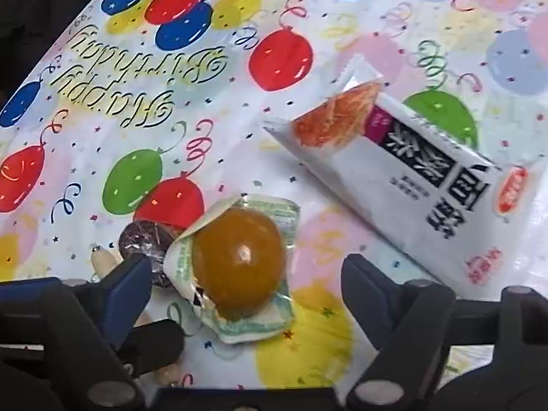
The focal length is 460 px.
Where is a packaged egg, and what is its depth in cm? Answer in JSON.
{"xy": [227, 265], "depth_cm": 17.3}
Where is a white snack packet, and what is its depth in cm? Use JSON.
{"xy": [465, 216], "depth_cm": 15.9}
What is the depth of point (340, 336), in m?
0.175
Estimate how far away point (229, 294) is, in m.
0.170
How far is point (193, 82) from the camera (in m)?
0.279
